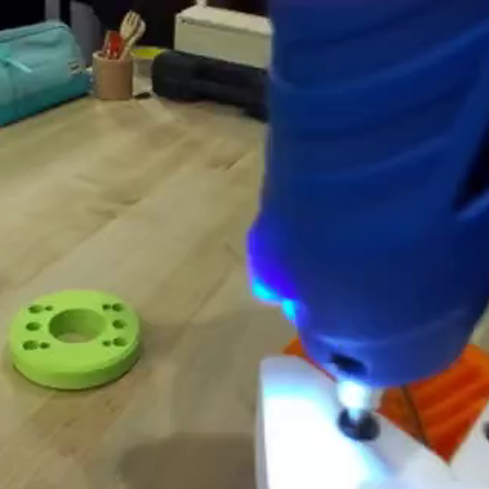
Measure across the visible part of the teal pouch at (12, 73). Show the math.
Physical span ≈ 11.6 cm
Edges: (5, 31), (21, 117)
Apparent span = sqrt((21 - 5)^2 + (117 - 31)^2) = 87 px
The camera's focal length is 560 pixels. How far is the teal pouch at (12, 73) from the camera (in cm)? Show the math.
Depth = focal length * physical span / apparent span = 560 * 11.6 / 87 = 74.7 cm
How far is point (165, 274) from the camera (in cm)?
48.9
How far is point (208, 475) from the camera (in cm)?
32.6
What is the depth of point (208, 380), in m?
0.389
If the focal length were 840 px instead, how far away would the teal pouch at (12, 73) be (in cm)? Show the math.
Depth = focal length * physical span / apparent span = 840 * 11.6 / 87 = 112.0 cm
